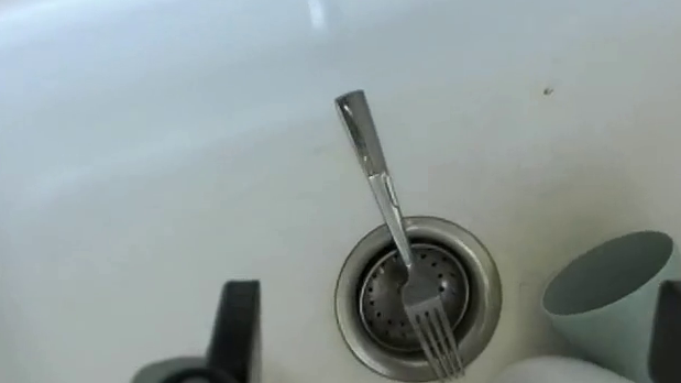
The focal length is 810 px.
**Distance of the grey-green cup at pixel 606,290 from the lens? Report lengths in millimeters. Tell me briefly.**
The z-distance from the camera to the grey-green cup at pixel 606,290 is 516 millimeters.

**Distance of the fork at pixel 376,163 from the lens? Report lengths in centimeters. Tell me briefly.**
The estimated depth of the fork at pixel 376,163 from the camera is 53.7 centimeters.

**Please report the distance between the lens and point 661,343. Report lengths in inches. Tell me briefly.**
From the viewpoint of this photo, point 661,343 is 6.4 inches away.

